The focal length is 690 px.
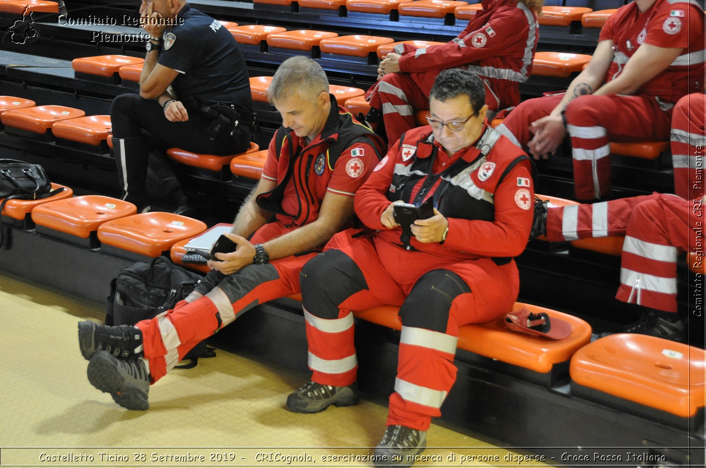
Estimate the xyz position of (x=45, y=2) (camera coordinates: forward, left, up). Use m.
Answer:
(5.94, 2.63, 1.98)

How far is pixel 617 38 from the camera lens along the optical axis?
8.93 feet

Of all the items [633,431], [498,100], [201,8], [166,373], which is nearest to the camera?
[633,431]

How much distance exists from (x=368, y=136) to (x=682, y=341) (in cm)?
123

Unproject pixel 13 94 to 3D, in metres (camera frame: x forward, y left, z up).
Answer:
(4.92, 2.41, 0.99)

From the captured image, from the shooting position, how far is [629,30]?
8.71 feet

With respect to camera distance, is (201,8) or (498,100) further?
(201,8)

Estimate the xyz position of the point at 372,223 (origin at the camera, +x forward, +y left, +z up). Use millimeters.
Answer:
(2215, -62, 32)

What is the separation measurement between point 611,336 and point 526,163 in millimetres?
569

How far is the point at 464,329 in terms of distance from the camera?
2084mm

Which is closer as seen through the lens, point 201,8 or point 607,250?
point 607,250

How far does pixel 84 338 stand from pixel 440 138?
1277 millimetres

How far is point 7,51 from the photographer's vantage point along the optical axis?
5.93 m

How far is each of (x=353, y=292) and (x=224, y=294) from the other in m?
0.44

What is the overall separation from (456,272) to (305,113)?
78 cm

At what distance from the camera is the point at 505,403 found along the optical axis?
208cm

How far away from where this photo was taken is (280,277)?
2.38m

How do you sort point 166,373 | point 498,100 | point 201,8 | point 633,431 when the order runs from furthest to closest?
point 201,8 > point 498,100 > point 166,373 > point 633,431

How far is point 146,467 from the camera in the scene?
6.49 ft

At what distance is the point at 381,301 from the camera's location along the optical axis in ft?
7.38

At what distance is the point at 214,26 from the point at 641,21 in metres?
1.91

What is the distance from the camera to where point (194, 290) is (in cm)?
239

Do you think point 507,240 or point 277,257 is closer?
point 507,240
